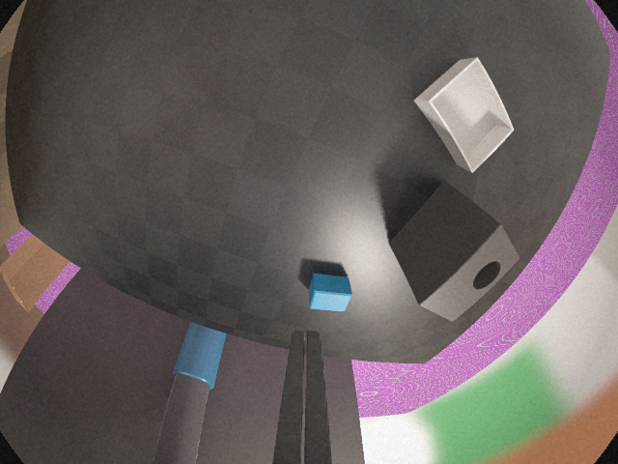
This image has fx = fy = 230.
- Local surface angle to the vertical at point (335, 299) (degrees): 88
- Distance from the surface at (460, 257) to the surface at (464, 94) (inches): 5.1
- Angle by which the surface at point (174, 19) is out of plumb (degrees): 90
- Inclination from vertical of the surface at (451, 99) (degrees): 90
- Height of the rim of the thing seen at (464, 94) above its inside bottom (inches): 0.8
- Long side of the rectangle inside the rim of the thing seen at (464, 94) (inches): 2.5
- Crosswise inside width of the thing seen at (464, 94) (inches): 2.2
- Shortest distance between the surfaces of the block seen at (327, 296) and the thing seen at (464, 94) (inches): 5.8
